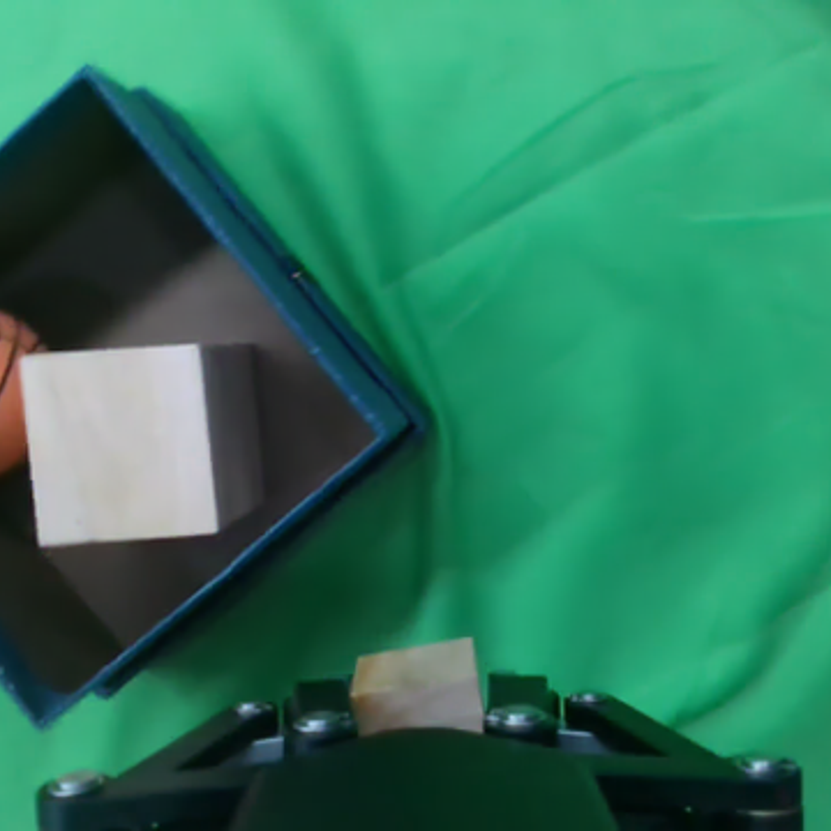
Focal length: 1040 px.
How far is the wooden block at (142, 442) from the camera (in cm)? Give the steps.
True size ≈ 7.6 cm
Endpoints: (31, 451), (257, 434)
Apparent size = sqrt((257 - 31)^2 + (451 - 434)^2) = 227 px
Distance from the camera = focal length * true size / apparent size = 1040 * 7.6 / 227 = 34.8 cm
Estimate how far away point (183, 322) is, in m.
0.388
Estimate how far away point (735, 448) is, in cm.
37.8
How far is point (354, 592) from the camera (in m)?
0.392
